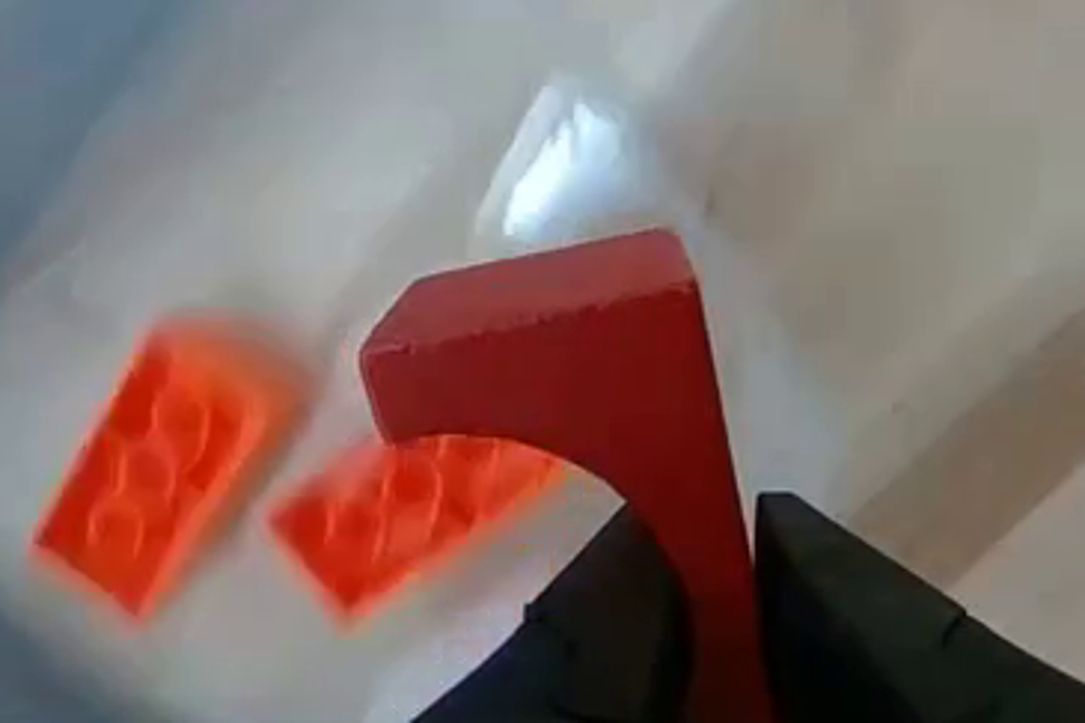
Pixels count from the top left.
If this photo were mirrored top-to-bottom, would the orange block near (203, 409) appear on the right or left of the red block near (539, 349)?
Left

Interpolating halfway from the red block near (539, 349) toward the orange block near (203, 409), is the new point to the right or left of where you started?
Left

